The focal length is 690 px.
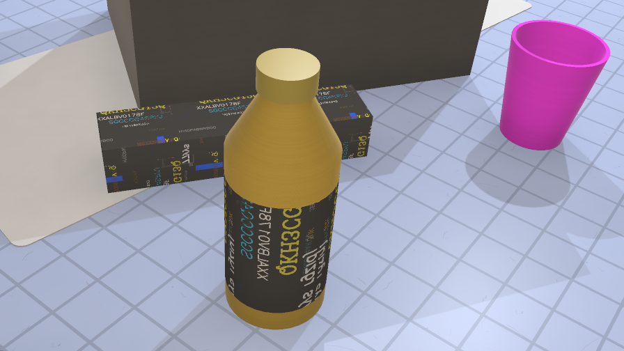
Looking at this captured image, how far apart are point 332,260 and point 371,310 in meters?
0.04

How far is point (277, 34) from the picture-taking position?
540 millimetres

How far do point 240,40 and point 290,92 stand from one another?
0.759 ft

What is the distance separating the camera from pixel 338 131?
506 mm

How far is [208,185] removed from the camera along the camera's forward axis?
493mm

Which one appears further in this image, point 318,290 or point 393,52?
point 393,52

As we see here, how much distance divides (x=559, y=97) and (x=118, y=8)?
362 mm

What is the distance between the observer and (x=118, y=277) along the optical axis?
421mm

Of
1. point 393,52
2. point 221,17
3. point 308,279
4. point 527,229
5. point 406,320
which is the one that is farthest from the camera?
point 393,52

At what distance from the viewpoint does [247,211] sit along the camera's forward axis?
0.35 metres

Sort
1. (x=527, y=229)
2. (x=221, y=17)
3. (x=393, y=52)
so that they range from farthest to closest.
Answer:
1. (x=393, y=52)
2. (x=221, y=17)
3. (x=527, y=229)

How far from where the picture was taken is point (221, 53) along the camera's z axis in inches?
20.99

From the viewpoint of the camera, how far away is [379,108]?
1.925ft

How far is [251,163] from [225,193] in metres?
0.04

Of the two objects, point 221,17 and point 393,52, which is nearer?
point 221,17

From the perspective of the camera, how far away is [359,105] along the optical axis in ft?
1.69

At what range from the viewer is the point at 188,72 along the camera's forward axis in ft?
1.75

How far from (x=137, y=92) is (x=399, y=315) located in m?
0.27

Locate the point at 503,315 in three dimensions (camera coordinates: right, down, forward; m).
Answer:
(0.116, 0.085, 0.420)

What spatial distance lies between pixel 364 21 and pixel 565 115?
0.17 m

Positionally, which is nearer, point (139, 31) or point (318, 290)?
point (318, 290)

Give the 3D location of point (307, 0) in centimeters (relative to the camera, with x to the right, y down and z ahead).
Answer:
(-0.3, -13.5, 53.1)

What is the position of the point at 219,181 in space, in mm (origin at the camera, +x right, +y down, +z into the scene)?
(-66, 4, 498)
